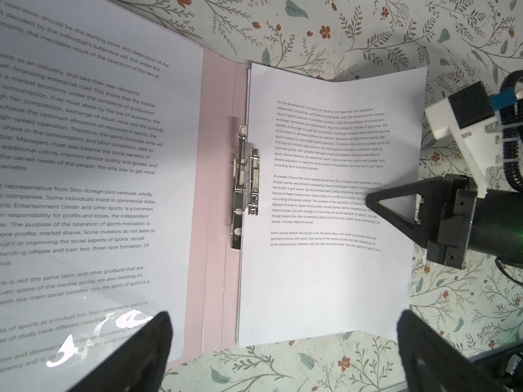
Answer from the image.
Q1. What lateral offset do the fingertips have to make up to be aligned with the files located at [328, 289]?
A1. Should be 6.0cm to the right.

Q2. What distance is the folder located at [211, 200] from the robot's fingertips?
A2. 18.4cm from the fingertips.

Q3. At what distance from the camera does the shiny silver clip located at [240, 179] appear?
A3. It's roughly 26.0cm from the lens.

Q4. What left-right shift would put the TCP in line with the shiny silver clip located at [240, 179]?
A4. 4.6cm to the left or so.

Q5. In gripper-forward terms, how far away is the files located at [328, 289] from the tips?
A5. I'd say 15.2cm.

